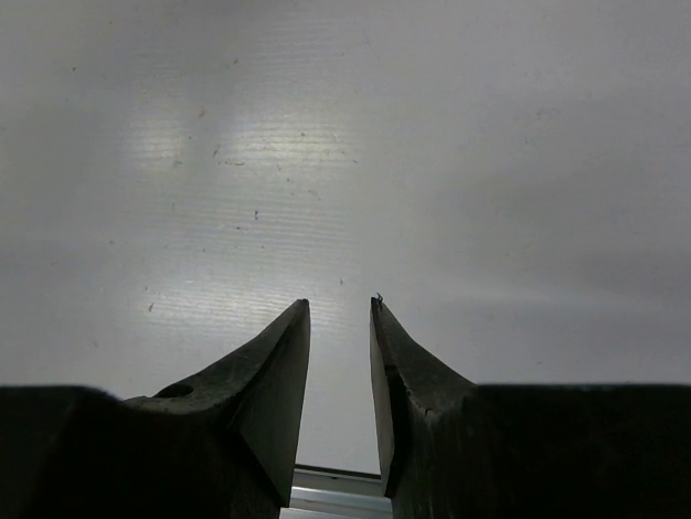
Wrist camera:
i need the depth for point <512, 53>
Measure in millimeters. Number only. 259
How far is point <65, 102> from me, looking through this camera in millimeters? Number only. 317
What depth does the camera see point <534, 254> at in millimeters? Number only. 271
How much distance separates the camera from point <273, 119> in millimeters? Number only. 291
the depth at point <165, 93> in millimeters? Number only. 302
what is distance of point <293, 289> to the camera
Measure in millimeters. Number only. 303
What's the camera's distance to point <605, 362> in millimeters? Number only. 272
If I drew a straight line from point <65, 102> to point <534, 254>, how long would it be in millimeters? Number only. 346
